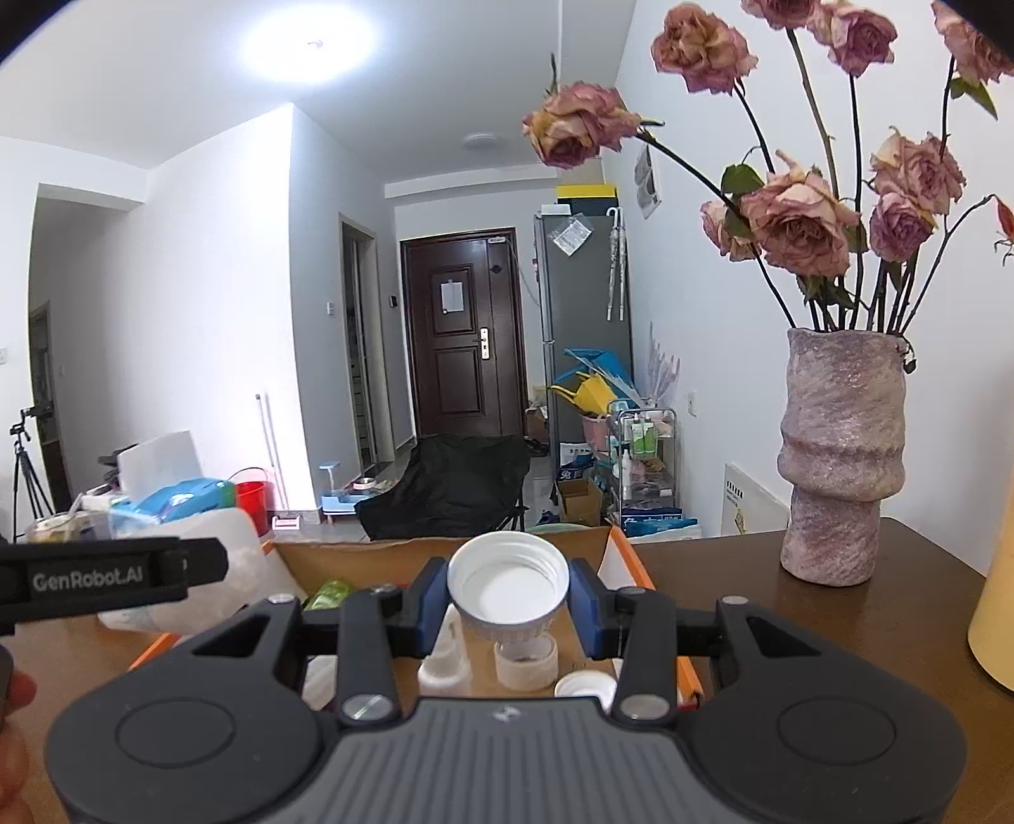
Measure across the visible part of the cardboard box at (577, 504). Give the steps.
Actual size: about 19.2 cm
Edge pixels: (561, 506), (602, 501)
Size in the image = sqrt((602 - 561)^2 + (506 - 501)^2) = 41 px
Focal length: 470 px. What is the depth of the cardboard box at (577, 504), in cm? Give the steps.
Distance = focal length * actual size / size in the image = 470 * 19.2 / 41 = 220.1 cm
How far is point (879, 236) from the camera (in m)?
0.238
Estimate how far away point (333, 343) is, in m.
3.077
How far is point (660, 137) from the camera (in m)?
1.567
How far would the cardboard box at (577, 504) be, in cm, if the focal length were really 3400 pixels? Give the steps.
Distance = focal length * actual size / size in the image = 3400 * 19.2 / 41 = 1592.2 cm
